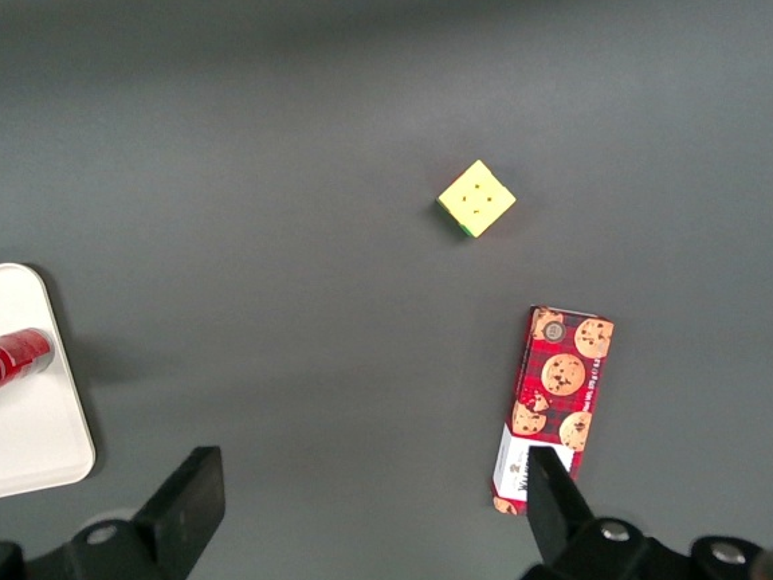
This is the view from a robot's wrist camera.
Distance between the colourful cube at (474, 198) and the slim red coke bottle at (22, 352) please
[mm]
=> 512 mm.
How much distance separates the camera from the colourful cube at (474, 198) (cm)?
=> 52.4 cm.
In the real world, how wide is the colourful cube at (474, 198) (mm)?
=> 58 mm.
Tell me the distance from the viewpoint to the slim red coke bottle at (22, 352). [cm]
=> 55.5 cm.
